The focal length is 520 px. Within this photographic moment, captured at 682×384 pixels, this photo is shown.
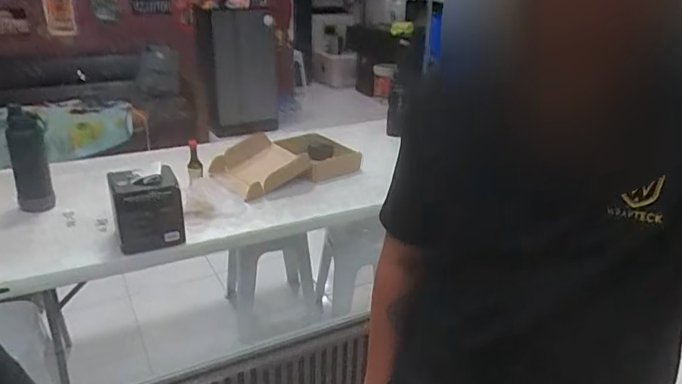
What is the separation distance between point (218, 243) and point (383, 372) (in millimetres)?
747

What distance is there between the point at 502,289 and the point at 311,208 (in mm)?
982

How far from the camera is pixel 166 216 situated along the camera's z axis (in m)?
1.267

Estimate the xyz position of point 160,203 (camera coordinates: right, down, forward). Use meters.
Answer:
(-0.441, 0.029, 1.260)

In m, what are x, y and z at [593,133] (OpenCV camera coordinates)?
(0.271, -0.063, 0.555)

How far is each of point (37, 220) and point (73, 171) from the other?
0.939 ft

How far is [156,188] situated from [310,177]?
658mm

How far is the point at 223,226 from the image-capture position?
147.4 centimetres

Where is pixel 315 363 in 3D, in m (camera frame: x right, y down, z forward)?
(-0.078, 0.519, 1.565)

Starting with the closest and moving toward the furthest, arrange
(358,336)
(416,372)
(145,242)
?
(416,372), (145,242), (358,336)

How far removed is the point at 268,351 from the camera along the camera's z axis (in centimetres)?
160.6

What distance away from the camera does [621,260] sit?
0.512 m

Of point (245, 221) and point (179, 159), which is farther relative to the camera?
point (179, 159)

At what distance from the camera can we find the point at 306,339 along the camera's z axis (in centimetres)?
168.4

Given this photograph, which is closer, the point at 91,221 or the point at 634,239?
the point at 634,239

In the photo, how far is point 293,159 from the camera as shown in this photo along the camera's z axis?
5.888ft

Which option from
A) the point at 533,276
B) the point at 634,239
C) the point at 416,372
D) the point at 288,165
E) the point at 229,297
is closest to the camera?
the point at 634,239

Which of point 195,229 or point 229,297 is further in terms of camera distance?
point 229,297

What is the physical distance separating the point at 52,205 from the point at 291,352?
0.830 m

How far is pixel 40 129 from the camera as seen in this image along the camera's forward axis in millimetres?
1445

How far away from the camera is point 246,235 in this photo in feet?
4.754

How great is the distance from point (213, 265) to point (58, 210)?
95.6 cm

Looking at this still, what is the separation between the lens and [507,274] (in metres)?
0.595
